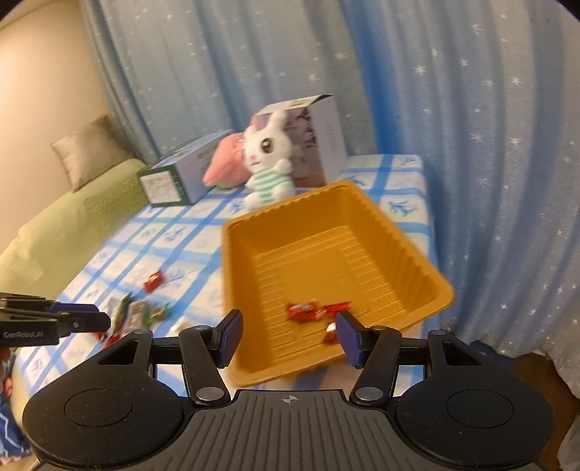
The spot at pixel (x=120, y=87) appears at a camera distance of 115.3 centimeters.
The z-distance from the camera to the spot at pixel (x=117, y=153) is 138.4 centimeters.
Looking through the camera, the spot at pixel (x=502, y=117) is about 38.1 centimeters away.
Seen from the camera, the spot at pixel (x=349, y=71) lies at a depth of 54.4 centimeters.
